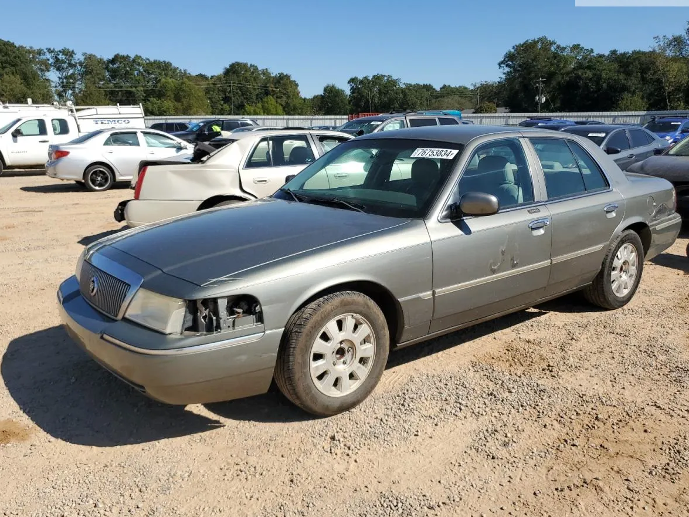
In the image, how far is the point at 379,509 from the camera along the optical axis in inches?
107

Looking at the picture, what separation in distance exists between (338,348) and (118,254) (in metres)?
1.44

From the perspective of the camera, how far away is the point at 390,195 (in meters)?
4.14

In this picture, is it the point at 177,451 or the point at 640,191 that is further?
the point at 640,191

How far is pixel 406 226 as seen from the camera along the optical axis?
12.2ft

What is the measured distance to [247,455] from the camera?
3.15 meters

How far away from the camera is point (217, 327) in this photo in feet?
9.86

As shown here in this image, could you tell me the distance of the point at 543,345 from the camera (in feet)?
15.1

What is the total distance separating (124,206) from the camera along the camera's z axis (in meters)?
7.57

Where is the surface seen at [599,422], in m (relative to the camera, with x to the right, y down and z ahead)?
(1.49, 0.96, 3.49)

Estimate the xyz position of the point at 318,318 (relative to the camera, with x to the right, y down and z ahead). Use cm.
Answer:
(-14, 33, 322)

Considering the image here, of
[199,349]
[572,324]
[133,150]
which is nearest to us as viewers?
[199,349]

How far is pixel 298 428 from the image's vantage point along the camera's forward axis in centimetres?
340

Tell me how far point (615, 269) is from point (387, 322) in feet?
8.61

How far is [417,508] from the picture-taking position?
2734mm

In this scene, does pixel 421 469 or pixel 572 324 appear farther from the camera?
pixel 572 324

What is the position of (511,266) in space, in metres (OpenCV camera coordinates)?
(1.18, 0.06, 4.21)

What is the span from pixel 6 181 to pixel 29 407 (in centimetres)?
1600

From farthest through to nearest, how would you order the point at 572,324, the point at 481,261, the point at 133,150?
the point at 133,150
the point at 572,324
the point at 481,261

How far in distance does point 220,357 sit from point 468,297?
5.89ft

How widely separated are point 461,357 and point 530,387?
60 cm

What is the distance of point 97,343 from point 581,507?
101 inches

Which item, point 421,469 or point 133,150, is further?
point 133,150
